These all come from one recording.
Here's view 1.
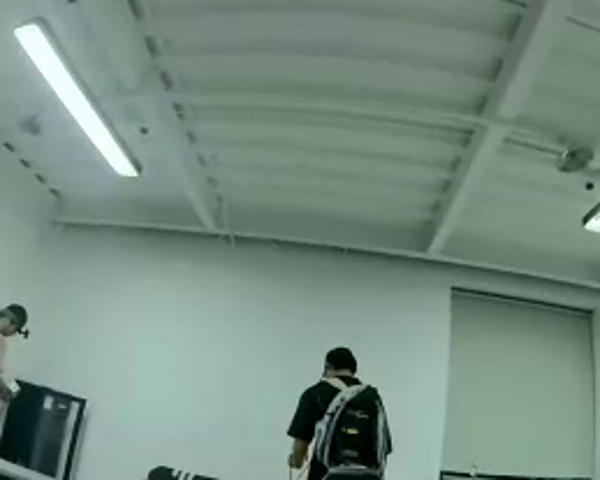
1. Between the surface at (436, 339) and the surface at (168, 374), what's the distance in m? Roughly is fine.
Estimated: 2.2 m.
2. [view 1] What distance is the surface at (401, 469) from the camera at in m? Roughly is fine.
Roughly 2.1 m from the viewpoint.
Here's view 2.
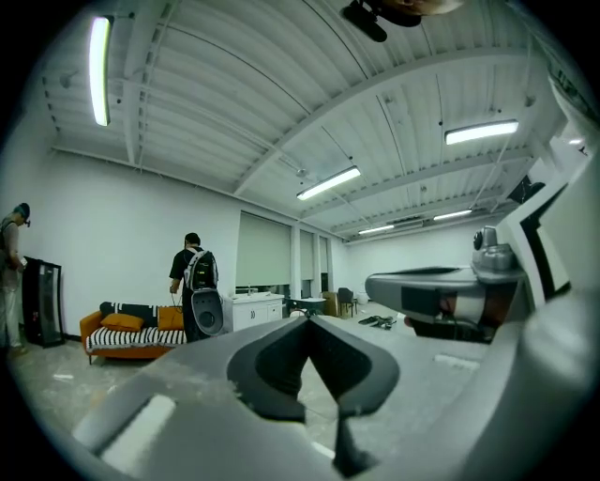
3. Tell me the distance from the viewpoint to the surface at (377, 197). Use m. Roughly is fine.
It's about 2.9 m away.
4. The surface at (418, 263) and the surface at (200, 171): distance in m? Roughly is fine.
Just about 6.0 m.
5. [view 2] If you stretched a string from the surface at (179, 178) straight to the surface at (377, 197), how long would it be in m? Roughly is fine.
I'd say 3.9 m.
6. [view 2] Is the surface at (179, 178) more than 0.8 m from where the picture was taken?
Yes.
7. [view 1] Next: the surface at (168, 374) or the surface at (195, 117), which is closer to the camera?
It's the surface at (195, 117).
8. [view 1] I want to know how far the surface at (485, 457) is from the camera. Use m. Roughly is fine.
2.1 m.
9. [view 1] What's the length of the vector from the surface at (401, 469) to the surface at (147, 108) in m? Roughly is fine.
I get 2.9 m.
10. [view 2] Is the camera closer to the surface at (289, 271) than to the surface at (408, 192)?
No.
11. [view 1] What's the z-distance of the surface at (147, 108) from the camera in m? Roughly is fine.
Looks like 2.0 m.
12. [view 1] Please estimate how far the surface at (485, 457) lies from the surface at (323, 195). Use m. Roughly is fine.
Estimated: 2.4 m.
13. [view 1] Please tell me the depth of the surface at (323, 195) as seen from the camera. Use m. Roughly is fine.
About 2.8 m from the camera.
